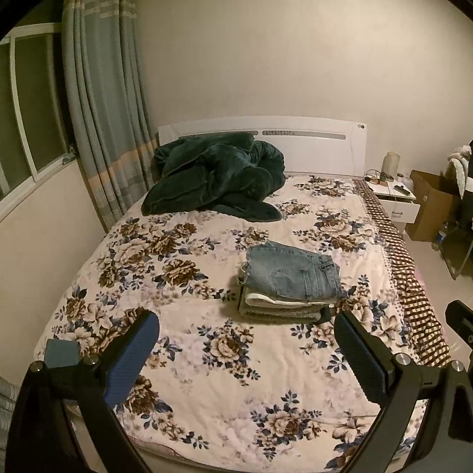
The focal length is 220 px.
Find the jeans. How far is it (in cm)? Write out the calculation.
Pixel: (278, 270)
Edges: (246, 263), (339, 283)
Size in the image = √((339 - 246)² + (283 - 263)²) = 95 px
Real size ≈ 32.6 cm
Depth = focal length × real size / size in the image = 220 × 32.6 / 95 = 75.5 cm
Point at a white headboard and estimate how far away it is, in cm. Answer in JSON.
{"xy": [312, 145], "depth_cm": 173.5}
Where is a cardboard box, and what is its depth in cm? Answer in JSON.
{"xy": [428, 187], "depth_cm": 152.2}
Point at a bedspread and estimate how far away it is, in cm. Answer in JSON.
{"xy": [229, 390], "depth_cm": 61.3}
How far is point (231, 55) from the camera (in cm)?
135.8
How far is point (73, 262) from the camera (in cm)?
120.0
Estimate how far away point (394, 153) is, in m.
1.660
